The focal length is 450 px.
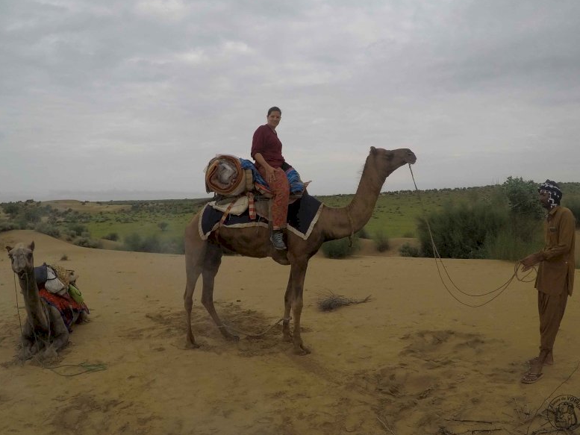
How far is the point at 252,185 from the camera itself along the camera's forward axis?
21.1 ft

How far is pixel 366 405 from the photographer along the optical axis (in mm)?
4818

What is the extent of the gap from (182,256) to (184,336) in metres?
10.9

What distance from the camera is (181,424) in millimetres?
4610

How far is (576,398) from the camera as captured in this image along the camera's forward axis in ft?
13.7

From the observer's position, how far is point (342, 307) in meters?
8.97

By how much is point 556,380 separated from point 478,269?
7.32 meters

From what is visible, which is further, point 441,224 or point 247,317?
point 441,224

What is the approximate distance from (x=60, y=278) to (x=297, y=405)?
4.86m

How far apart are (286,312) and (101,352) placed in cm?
276

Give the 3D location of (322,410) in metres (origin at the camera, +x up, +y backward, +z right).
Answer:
(-2.02, -4.77, 0.34)

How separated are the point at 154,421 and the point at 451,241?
1423 cm

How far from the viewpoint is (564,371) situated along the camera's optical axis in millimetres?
4995

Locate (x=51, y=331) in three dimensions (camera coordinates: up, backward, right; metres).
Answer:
(-1.68, -6.69, -3.51)

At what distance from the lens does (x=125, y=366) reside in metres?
6.08

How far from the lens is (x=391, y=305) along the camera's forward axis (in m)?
8.86

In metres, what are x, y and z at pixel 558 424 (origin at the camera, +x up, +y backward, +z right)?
(-1.81, -3.95, 2.35)

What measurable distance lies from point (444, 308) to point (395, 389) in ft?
11.7

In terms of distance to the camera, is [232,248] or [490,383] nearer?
[490,383]

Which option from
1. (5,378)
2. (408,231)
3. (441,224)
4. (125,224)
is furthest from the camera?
(125,224)

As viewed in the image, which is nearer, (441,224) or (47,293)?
(47,293)

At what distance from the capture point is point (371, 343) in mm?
6752

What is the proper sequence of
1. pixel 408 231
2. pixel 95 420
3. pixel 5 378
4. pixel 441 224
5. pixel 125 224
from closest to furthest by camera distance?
pixel 95 420, pixel 5 378, pixel 441 224, pixel 408 231, pixel 125 224
